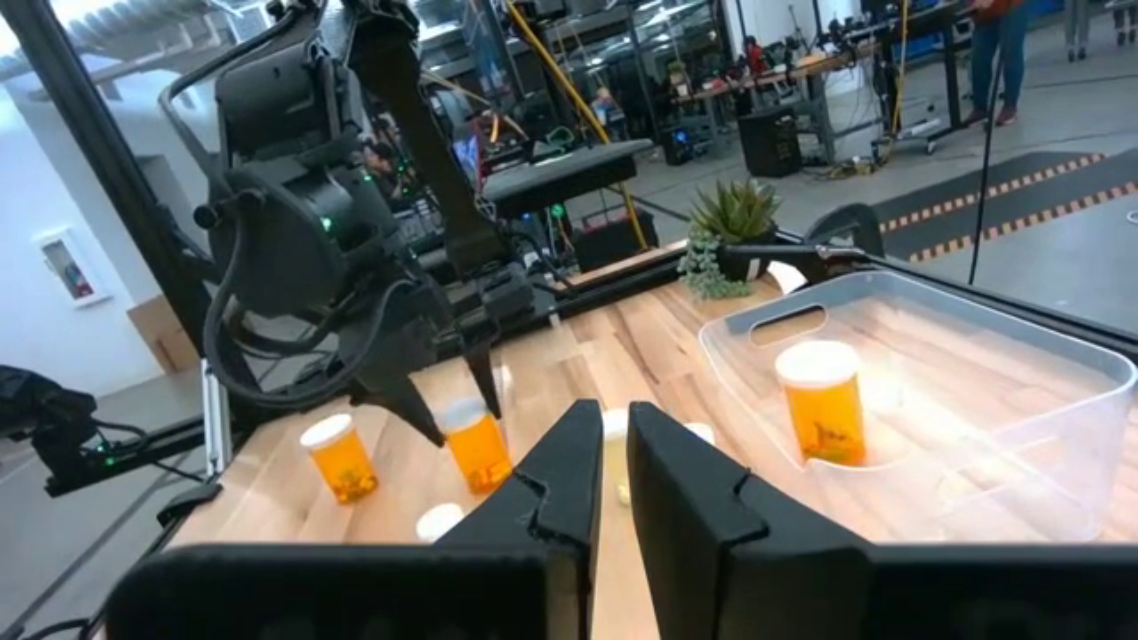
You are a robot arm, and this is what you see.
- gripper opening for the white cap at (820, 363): 5 cm
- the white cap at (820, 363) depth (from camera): 35 cm
